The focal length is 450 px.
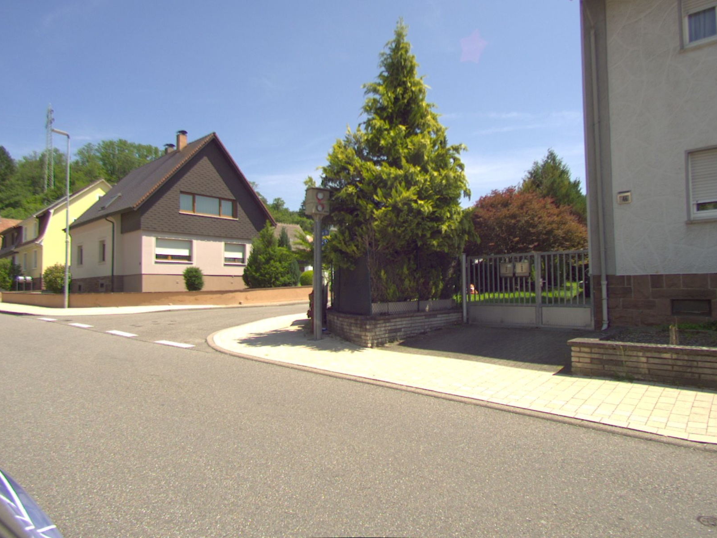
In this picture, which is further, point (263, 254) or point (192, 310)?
point (263, 254)

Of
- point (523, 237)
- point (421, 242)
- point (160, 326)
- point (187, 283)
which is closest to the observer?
point (421, 242)

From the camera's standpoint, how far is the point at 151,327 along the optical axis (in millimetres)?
13835

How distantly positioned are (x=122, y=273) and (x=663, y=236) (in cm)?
2683

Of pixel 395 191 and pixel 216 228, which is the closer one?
pixel 395 191

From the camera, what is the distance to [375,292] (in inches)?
354

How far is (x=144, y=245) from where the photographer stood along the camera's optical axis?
2485 centimetres

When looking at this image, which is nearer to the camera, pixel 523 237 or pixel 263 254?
pixel 523 237

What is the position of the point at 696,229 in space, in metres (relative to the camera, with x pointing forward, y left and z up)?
(7.90, -6.04, 0.69)

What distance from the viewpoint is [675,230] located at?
8091 mm

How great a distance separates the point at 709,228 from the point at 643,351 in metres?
3.71

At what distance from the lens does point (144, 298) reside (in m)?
20.9

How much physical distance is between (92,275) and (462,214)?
27.4 meters

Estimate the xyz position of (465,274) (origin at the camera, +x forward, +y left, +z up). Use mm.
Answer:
(11156, -2699, -120)

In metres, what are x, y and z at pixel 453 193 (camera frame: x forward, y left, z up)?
(9.59, -2.05, 1.57)

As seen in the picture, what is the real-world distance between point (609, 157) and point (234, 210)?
24.4m

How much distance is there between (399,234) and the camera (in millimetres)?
8980

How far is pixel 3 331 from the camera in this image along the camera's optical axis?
43.1 ft

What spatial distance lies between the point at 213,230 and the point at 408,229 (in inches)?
845

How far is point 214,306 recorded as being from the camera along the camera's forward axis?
852 inches

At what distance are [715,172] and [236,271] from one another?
25.6 meters

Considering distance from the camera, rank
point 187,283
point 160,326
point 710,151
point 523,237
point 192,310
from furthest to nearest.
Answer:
point 187,283 → point 192,310 → point 523,237 → point 160,326 → point 710,151

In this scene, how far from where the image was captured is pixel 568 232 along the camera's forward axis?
57.5 ft
